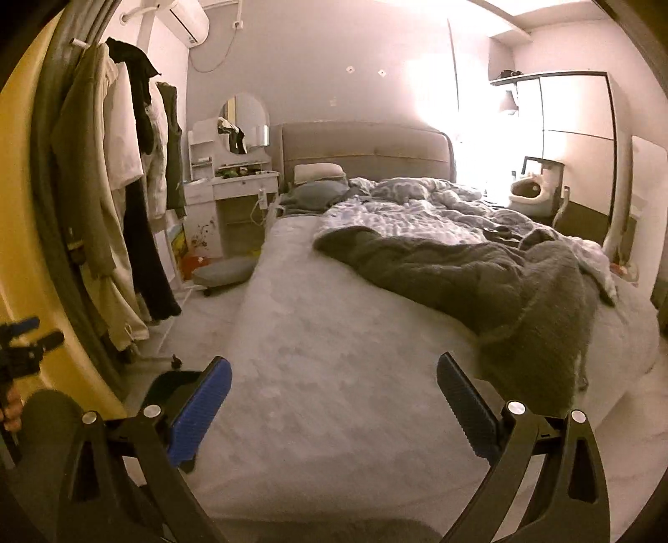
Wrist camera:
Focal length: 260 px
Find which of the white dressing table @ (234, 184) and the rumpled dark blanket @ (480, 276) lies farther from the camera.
The white dressing table
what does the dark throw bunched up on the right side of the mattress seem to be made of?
it looks like a soft, fuzzy fabric, something like fleece.
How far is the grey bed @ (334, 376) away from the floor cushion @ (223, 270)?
About 4.6 feet
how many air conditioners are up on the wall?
there is one air conditioner.
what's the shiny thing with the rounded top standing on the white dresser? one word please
mirror
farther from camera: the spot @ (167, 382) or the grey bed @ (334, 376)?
The spot @ (167, 382)
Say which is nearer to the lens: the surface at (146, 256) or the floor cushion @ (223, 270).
The surface at (146, 256)
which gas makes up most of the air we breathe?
nitrogen
